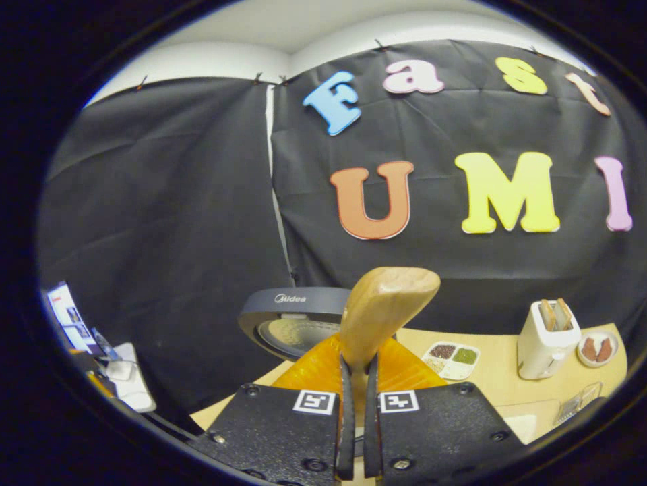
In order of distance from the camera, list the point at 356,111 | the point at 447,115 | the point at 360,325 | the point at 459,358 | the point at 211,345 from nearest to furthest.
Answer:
the point at 360,325 → the point at 459,358 → the point at 447,115 → the point at 356,111 → the point at 211,345

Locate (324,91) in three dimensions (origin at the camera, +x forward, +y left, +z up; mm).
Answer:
(782, 31, 800)

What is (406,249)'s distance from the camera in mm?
745

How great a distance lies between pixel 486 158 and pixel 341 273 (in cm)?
76.5

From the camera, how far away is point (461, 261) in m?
0.634

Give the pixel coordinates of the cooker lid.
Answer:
[292, 316]

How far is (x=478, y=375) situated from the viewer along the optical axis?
35.5cm

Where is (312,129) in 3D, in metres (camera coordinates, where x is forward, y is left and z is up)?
(0.890, 0.071, 0.600)

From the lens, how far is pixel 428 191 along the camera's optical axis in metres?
0.671

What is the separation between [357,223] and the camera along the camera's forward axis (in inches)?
32.78

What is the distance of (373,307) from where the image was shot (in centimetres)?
8.0

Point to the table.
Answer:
(507, 377)

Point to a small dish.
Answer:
(598,349)

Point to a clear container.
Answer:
(578,403)

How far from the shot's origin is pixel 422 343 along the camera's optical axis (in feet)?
1.890

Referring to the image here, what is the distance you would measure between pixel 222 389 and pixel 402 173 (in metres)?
1.444

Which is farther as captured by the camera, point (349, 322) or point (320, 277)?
point (320, 277)

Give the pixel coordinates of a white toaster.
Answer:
(544, 337)

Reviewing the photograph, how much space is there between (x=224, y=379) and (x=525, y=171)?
1.657 meters

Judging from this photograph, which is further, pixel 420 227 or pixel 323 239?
pixel 323 239

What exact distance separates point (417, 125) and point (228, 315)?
46.41 inches

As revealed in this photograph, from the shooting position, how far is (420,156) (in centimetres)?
66.0
